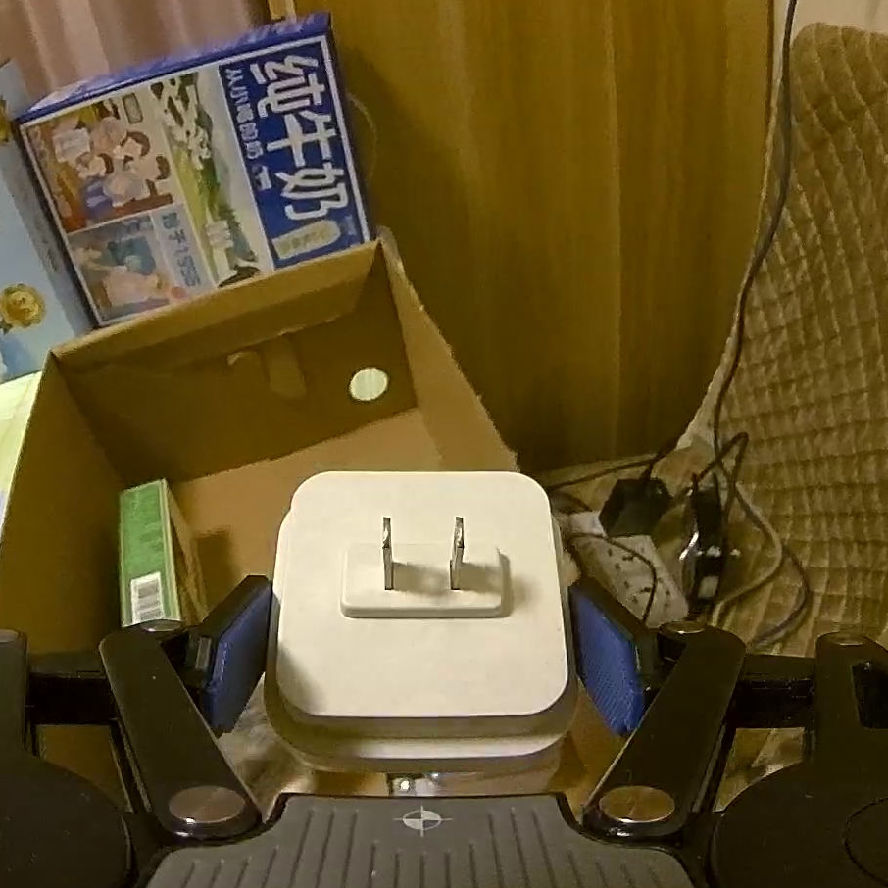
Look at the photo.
[request] Is the white charger at 419,635 nearer the camera than the brown cardboard box at 223,396, or is it the reverse?
[reply] The white charger.
[request] Find the real distance, not the image one, between the brown cardboard box at 223,396 and the white charger at 419,635.
[reply] 35.0 cm.
[request] narrower than 10 cm, the white charger at 419,635? Answer yes or no.
[reply] Yes.
